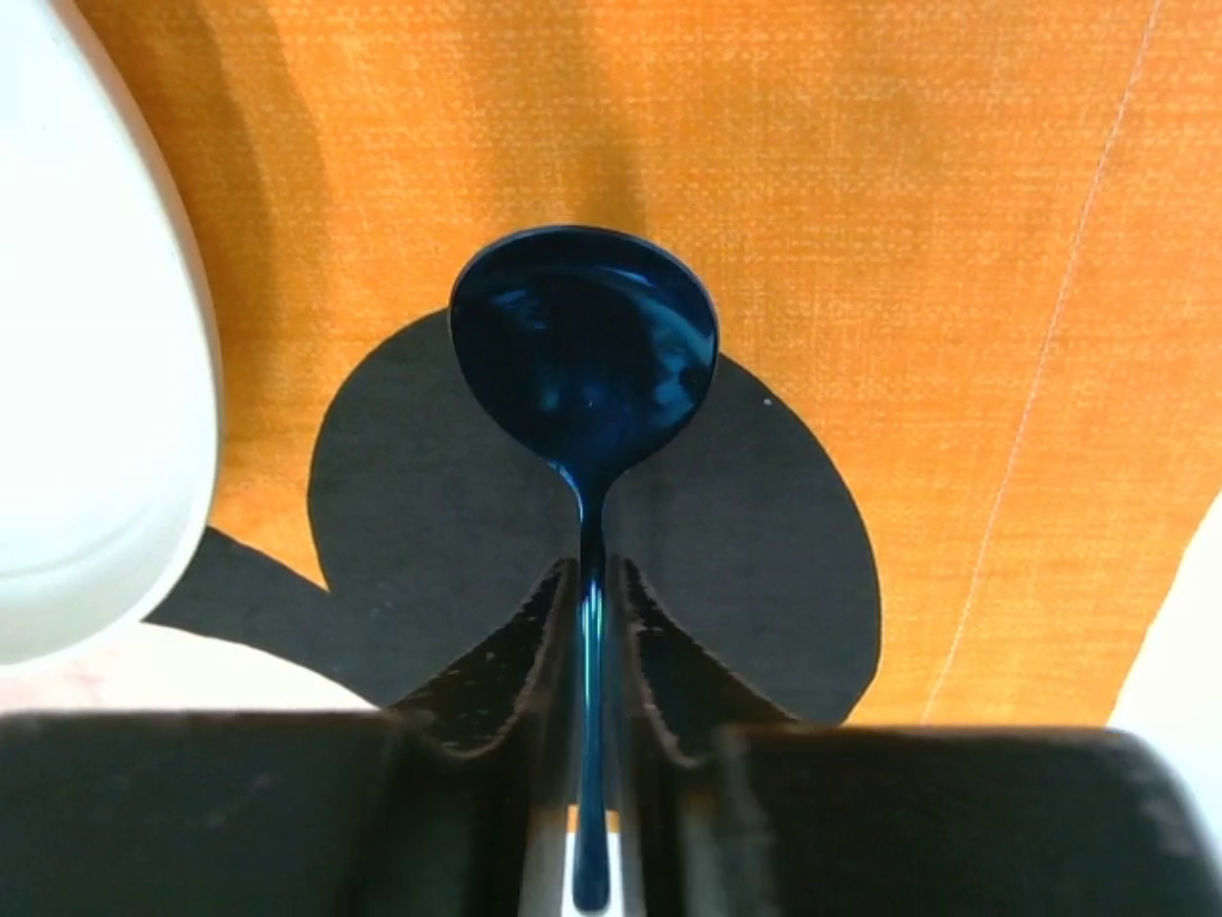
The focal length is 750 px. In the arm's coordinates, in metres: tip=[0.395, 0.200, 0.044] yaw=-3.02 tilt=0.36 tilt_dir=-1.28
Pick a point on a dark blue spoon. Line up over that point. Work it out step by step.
Dark blue spoon: pixel (583, 329)
Going straight down, the gripper lands at: (599, 508)
Offset right in the image ≈ -0.001 m
Offset up in the image ≈ 0.048 m
Image right, in the arm's axes = (cos(yaw), sin(yaw)) = (cos(-3.02), sin(-3.02)) = (-0.993, -0.121)
Image up, in the arm's axes = (-sin(yaw), cos(yaw)) = (0.121, -0.993)
Move = offset right · image right + offset up · image up = -0.001 · (-0.993, -0.121) + 0.048 · (0.121, -0.993) = (0.007, -0.048) m
Target = tip + move = (0.395, 0.200) + (0.007, -0.048) = (0.402, 0.152) m
Distance to move = √(0.007² + (-0.048)²) = 0.049 m
Lined up to begin with (within 0.02 m)? 0.049 ≥ 0.02, so no
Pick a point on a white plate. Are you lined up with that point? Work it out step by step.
White plate: pixel (107, 335)
Going straight down, the gripper lands at: (599, 508)
Offset right in the image ≈ -0.096 m
Offset up in the image ≈ 0.041 m
Image right, in the arm's axes = (cos(yaw), sin(yaw)) = (cos(-3.02), sin(-3.02)) = (-0.993, -0.121)
Image up, in the arm's axes = (-sin(yaw), cos(yaw)) = (0.121, -0.993)
Move = offset right · image right + offset up · image up = -0.096 · (-0.993, -0.121) + 0.041 · (0.121, -0.993) = (0.100, -0.029) m
Target = tip + move = (0.395, 0.200) + (0.100, -0.029) = (0.495, 0.171) m
Distance to move = √(0.100² + (-0.029)²) = 0.104 m
Lined up (within 0.02 m)? 0.104 ≥ 0.02, so no
